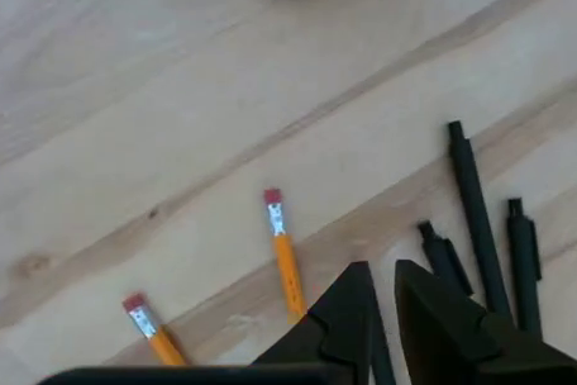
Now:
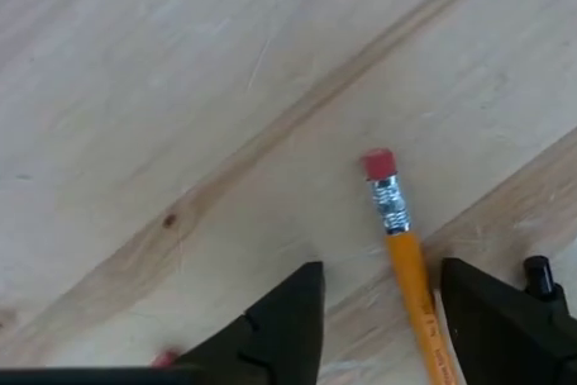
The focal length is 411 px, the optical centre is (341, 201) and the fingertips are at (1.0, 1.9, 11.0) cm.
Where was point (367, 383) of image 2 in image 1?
[256, 332]
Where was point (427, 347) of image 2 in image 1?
[289, 309]
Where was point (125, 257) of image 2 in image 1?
[121, 232]
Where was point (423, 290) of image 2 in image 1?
[291, 273]
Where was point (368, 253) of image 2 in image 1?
[263, 248]
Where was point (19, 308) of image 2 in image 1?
[51, 256]
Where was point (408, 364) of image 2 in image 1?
[280, 320]
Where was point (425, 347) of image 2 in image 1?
[289, 309]
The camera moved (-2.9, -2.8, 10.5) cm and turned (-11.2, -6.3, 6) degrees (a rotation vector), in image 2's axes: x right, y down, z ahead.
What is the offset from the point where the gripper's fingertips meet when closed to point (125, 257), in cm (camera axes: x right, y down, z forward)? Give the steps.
In image 1: (121, 232)
Lens distortion: small
Corrected for the turn = (121, 232) rotated by (11.2, 6.3, -6) degrees = (176, 171)
Parallax in y = 171 - 257 = -86 px
Pixels from centre = 171 - 201 = -30 px
Depth = (focal length * move down - pixels from centre * move ahead) / parallax = (411 * (-2.8) - (-30) * 10.5) / (-86) = (-1150.8 - (-315)) / (-86) = -835.8 / (-86) = 9.7 cm
Right of the camera = (x - centre x) * depth / focal length = (125 - 341) * 9.7 / 411 = -5.1 cm
Down from the camera = (y - centre y) * depth / focal length = (257 - 201) * 9.7 / 411 = 1.3 cm
Offset = (right, down, depth) - fingertips = (-5.1, 1.3, 9.7) - (1.0, 1.9, 11.0) = (-6.1, -0.6, -1.3) cm
Between the fingers? no
